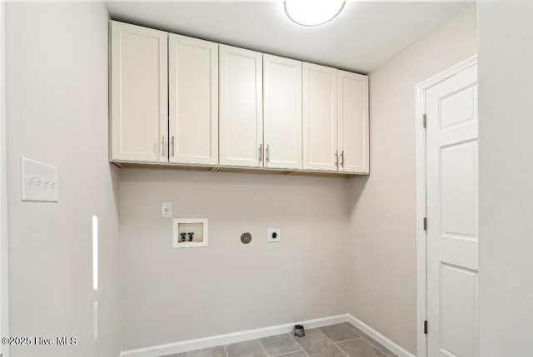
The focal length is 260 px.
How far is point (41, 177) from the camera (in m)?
0.872
